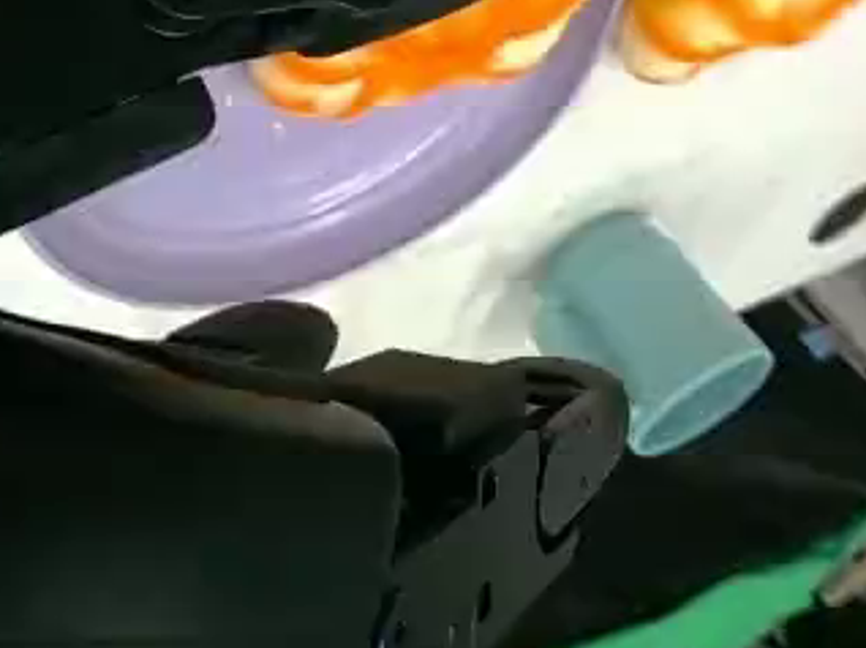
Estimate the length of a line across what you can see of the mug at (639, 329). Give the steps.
Real size ≈ 11.8 cm
Endpoints: (562, 243), (720, 420)
Size in pixels = √((720 − 562)² + (420 − 243)²) = 237 px
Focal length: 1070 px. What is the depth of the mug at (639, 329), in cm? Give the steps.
Depth = focal length × real size ÷ size in pixels = 1070 × 11.8 ÷ 237 = 53.3 cm
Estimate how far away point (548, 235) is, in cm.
50.3
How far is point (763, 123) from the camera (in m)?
0.53
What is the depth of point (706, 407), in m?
0.52
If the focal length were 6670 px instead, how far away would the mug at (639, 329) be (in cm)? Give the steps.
Depth = focal length × real size ÷ size in pixels = 6670 × 11.8 ÷ 237 = 332.1 cm
